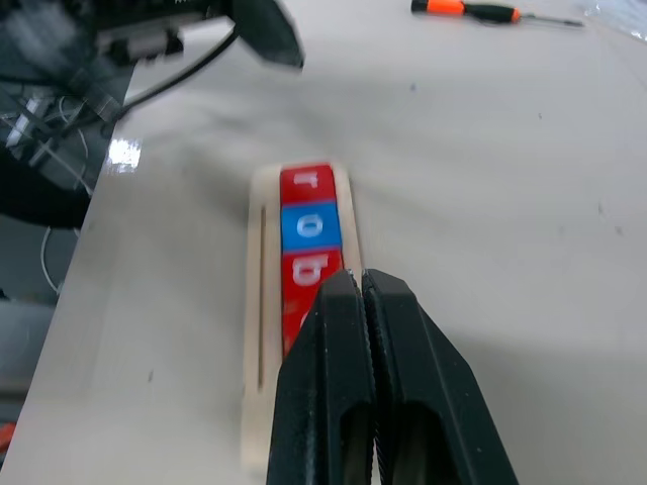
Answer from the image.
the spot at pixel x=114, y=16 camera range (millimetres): 184
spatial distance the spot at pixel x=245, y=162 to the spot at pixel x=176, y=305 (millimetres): 106
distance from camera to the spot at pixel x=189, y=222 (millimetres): 239
